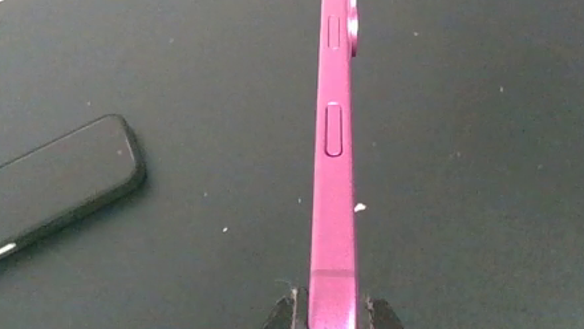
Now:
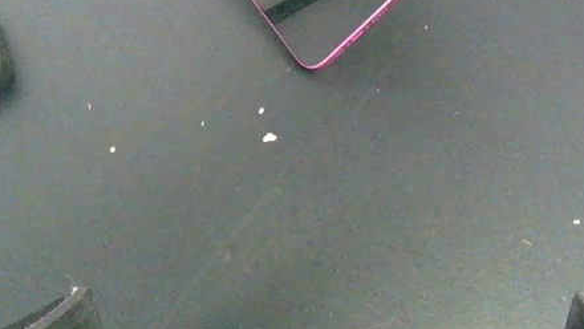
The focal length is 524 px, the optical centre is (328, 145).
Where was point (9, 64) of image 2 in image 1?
[143, 164]
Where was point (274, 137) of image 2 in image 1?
[363, 206]
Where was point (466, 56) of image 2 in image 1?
[546, 110]
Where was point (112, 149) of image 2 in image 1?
[225, 227]
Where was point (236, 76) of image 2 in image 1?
hidden
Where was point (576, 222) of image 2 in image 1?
out of view
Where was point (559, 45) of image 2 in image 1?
out of view
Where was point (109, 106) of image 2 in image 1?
[222, 191]
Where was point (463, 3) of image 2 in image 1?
[538, 61]
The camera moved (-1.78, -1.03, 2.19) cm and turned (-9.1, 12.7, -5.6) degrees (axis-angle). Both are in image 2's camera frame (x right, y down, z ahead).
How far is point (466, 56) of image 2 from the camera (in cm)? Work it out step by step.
In image 1: (546, 110)
Lens distortion: small
Corrected for the turn = (546, 110) rotated by (9.1, -12.7, 5.6) degrees = (428, 45)
Disparity in x = 428 - 466 = -38 px
Pixels from centre = 428 - 328 = 100 px
Depth = (focal length × move right - pixels from centre × move ahead) / disparity = (524 × (-1.78) - 100 × 2.19) / (-38) = (-932.72 - 219) / (-38) = -1151.72 / (-38) = 30.3 cm
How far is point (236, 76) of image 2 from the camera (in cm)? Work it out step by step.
In image 1: hidden, so can't triangulate
Depth ≈ 29.3 cm
